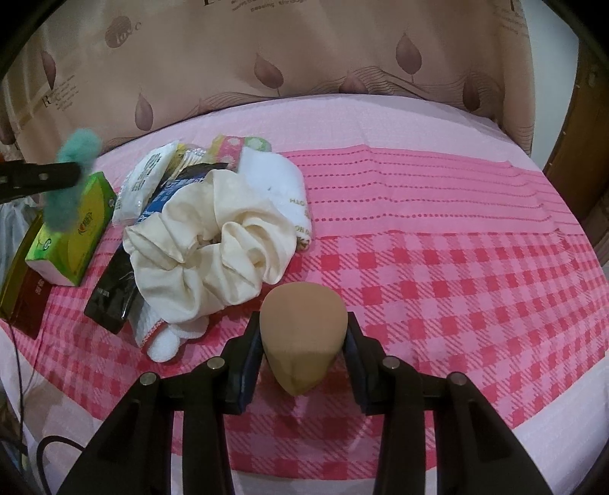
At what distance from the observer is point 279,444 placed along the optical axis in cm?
9.4

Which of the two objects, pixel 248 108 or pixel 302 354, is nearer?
pixel 302 354

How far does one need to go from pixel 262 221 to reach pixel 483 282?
161 millimetres

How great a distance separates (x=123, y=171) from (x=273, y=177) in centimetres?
33.8

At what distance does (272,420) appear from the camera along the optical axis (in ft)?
0.336

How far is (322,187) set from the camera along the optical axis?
20.7 cm

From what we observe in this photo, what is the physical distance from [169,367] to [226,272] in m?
0.080

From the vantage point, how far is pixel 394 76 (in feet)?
1.055

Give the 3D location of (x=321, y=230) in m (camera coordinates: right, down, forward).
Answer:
(0.014, -0.021, 0.176)

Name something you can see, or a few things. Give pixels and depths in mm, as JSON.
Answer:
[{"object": "pink checked cloth", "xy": [456, 274], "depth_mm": 143}]

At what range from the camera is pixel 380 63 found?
30.0cm

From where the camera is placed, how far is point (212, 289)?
0.369 ft

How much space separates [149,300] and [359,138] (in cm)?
27.2

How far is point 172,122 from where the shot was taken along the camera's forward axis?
371 mm

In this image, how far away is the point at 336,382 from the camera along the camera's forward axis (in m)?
0.113

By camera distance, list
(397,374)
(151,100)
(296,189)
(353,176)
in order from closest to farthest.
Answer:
(397,374)
(296,189)
(353,176)
(151,100)

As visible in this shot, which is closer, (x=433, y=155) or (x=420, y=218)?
(x=420, y=218)

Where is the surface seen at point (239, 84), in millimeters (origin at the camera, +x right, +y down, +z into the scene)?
(-120, -323, 336)
